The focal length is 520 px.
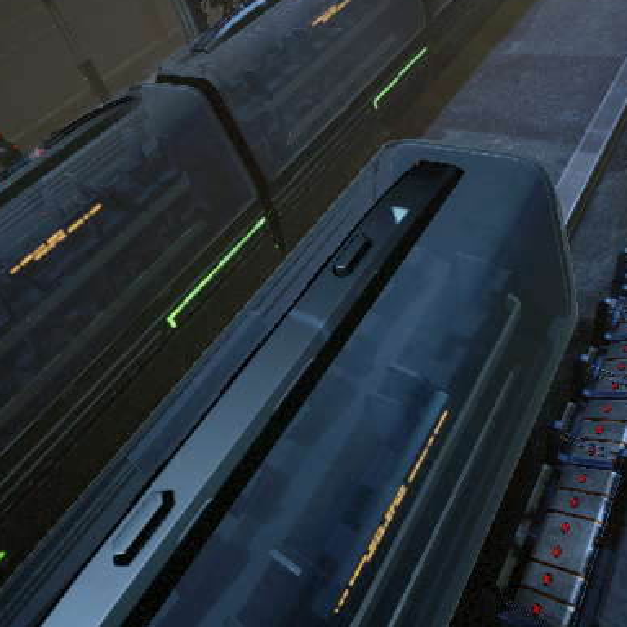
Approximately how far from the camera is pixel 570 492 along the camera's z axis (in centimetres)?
781

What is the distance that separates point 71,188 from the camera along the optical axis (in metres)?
18.2

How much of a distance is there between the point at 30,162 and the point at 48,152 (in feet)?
1.11

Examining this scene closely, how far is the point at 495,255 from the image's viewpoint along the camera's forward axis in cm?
727

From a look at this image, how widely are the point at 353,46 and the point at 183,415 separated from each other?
1364cm

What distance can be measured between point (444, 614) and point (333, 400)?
2.52m

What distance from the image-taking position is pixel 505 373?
8.03 meters

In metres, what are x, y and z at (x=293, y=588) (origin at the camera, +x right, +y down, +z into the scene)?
(-0.20, 2.53, 5.27)

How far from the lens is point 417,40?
581 inches

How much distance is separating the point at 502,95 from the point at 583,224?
6.83 meters

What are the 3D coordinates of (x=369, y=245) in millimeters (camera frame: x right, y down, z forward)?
(531, -671, 4941)

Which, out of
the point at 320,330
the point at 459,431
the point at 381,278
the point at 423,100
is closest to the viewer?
the point at 320,330

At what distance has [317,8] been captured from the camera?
44.3ft

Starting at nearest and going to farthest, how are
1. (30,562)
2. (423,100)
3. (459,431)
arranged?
(459,431)
(30,562)
(423,100)

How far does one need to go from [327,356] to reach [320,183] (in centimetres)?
954

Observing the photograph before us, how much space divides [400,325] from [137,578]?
430cm

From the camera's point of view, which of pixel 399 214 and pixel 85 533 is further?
pixel 85 533

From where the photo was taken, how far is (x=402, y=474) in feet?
14.2

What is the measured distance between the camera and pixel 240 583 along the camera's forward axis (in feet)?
17.9

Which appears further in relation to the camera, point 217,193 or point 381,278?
point 217,193

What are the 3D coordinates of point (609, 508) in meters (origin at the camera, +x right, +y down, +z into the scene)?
(3.85, 2.48, 7.31)

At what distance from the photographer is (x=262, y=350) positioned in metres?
4.50
